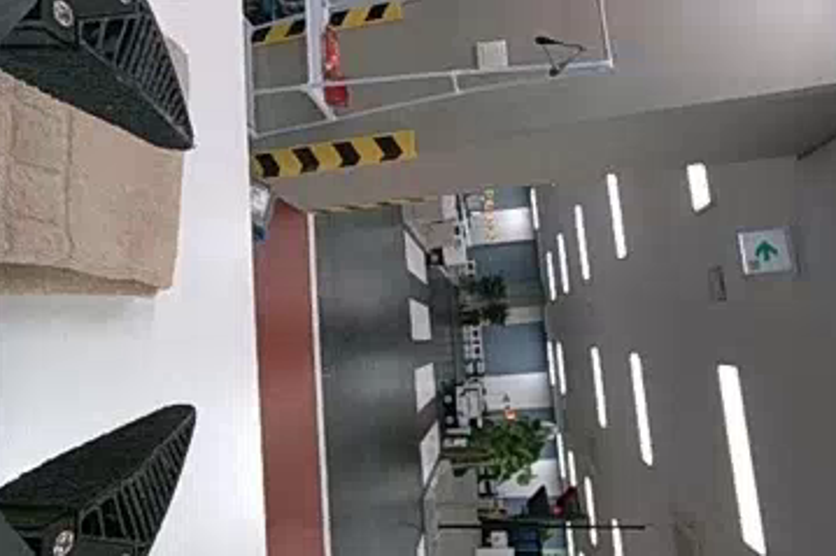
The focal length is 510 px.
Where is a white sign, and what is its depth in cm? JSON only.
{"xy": [764, 245], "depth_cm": 266.0}
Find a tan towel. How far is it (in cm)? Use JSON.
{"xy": [80, 184], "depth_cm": 27.6}
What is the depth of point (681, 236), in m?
4.272
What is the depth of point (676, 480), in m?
4.913
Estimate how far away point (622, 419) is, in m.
6.927
